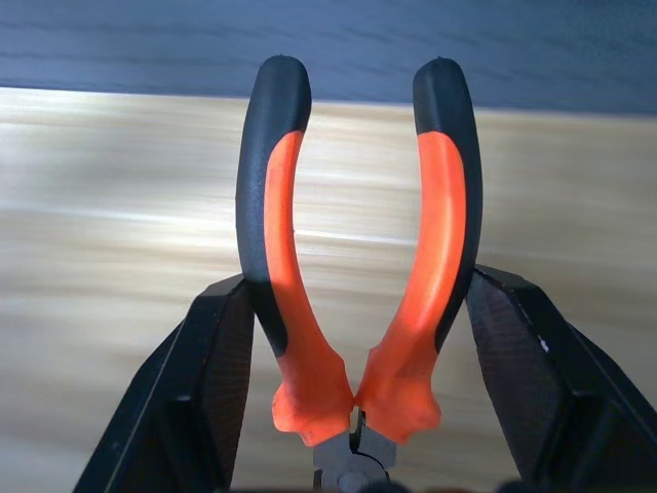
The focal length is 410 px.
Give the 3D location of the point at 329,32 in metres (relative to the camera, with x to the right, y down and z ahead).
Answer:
(0.003, -0.120, 0.224)

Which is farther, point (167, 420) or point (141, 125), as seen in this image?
point (141, 125)

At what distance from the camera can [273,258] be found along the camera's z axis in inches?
3.37

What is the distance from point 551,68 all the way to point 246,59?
0.180 metres

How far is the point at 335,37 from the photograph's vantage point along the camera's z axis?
227 mm

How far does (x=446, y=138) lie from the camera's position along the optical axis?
8.7cm

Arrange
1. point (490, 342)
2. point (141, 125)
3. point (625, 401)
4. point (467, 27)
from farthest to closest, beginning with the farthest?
1. point (141, 125)
2. point (467, 27)
3. point (490, 342)
4. point (625, 401)

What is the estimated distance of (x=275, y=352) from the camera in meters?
0.092

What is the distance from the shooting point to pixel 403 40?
22.4cm

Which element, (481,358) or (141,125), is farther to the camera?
(141,125)

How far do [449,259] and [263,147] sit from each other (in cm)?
4.6

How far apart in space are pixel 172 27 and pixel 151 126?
0.069 meters

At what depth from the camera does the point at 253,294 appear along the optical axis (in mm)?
88

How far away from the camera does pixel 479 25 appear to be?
0.689ft

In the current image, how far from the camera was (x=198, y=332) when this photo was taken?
70 mm

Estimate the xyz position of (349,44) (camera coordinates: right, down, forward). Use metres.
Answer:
(0.015, -0.116, 0.231)

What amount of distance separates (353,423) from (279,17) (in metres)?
0.210

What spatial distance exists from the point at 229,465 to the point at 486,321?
58 millimetres

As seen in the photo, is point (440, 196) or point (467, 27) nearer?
point (440, 196)

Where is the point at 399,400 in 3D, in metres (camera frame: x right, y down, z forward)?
(0.017, 0.035, 0.092)

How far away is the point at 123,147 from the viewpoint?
0.886 feet

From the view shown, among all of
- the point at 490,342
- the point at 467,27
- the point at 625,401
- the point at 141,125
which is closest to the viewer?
the point at 625,401
